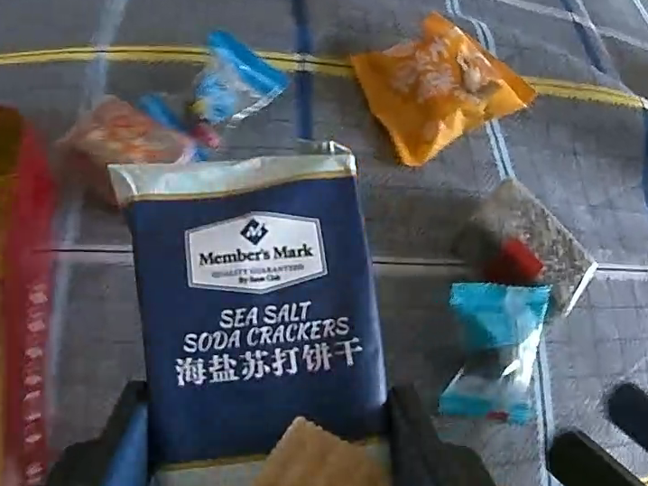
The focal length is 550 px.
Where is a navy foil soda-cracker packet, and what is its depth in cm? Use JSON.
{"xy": [251, 257], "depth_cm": 12.0}
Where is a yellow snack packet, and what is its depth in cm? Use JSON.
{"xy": [437, 86], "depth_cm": 24.7}
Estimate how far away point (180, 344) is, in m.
0.11
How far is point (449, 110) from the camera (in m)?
0.25
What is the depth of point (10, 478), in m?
0.14
